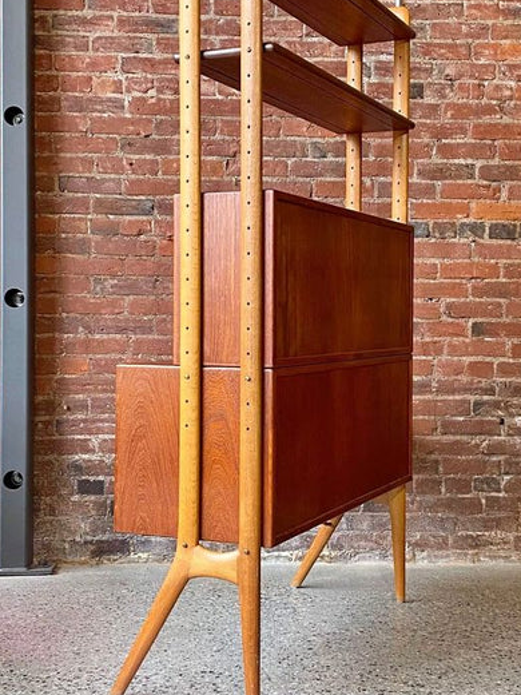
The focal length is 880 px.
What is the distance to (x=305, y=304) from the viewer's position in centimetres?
200

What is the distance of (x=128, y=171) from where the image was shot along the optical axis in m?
3.08

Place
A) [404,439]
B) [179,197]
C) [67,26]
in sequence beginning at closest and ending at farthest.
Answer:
[179,197]
[404,439]
[67,26]

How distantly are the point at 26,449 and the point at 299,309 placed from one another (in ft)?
4.67

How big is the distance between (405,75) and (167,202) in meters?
0.94

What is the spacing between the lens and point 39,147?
307 centimetres

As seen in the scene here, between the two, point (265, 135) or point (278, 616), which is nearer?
point (278, 616)

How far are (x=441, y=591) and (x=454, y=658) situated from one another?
1.86 ft

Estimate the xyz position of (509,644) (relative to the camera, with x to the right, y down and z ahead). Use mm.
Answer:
(666, 794, 2375)

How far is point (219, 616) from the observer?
2.60 meters

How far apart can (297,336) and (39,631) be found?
1165 millimetres

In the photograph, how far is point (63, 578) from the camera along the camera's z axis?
296 cm

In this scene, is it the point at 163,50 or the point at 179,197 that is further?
the point at 163,50

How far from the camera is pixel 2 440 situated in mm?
3003

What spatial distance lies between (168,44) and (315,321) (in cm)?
150

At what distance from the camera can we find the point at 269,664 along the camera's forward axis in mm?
2235

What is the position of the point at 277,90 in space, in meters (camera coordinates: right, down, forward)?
(0.04, -0.66, 2.22)

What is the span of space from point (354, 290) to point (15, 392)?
4.41ft

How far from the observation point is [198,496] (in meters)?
1.95

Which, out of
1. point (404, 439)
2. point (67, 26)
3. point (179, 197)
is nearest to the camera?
point (179, 197)

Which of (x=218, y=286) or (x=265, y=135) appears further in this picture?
(x=265, y=135)

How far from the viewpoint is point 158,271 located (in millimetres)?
3093

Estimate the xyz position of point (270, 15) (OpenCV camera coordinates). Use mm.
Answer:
(35, -1175, 3079)
